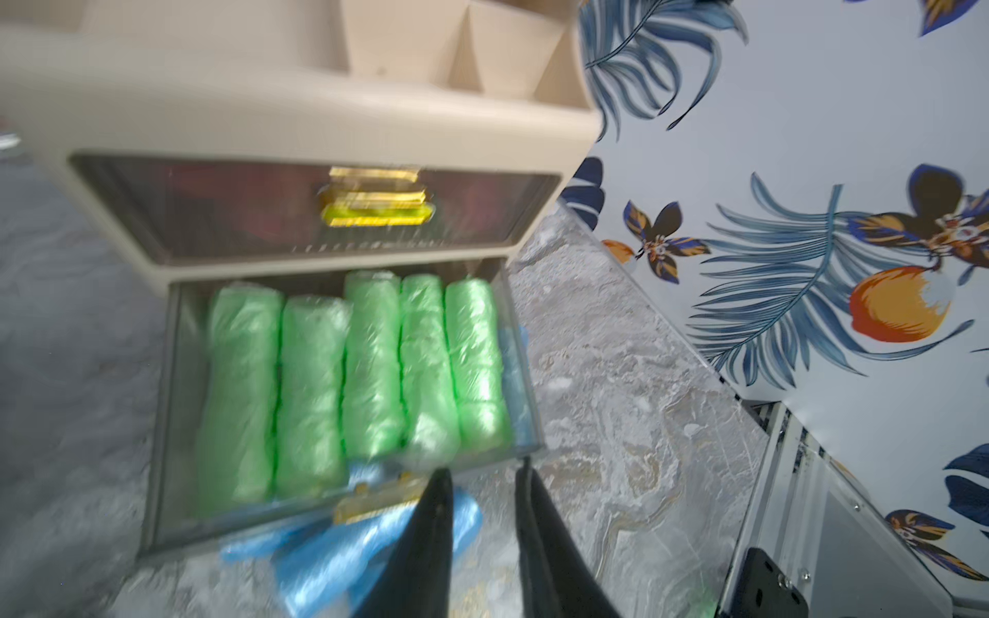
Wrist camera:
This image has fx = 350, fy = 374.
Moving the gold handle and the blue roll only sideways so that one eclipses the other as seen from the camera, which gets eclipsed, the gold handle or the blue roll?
the blue roll

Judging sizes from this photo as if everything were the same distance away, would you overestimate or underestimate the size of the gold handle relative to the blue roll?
overestimate

